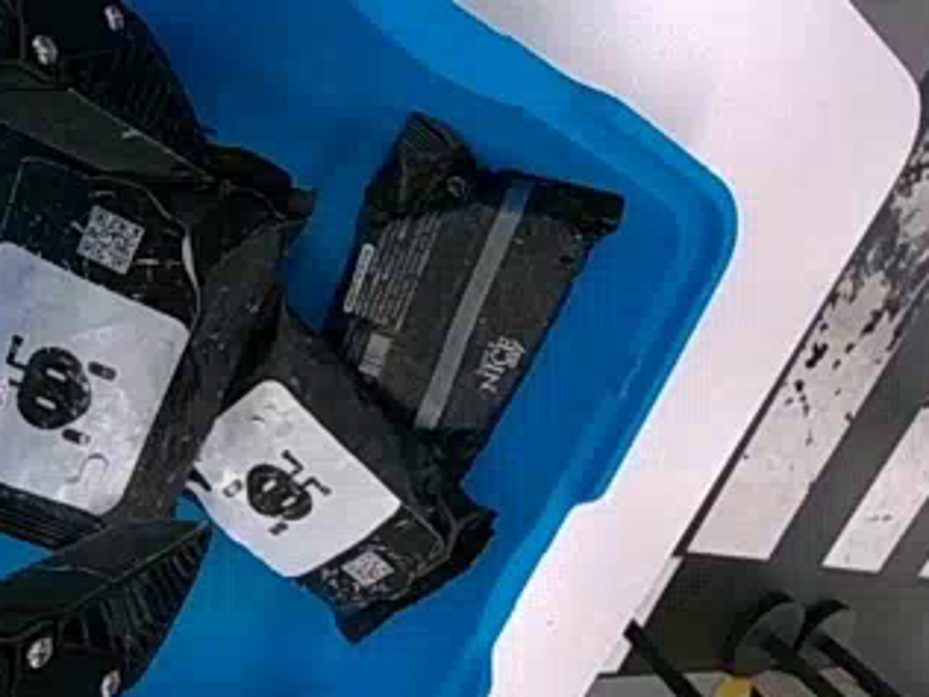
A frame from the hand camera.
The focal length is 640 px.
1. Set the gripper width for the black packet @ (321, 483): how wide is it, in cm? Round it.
7
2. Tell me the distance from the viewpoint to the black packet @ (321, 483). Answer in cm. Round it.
21
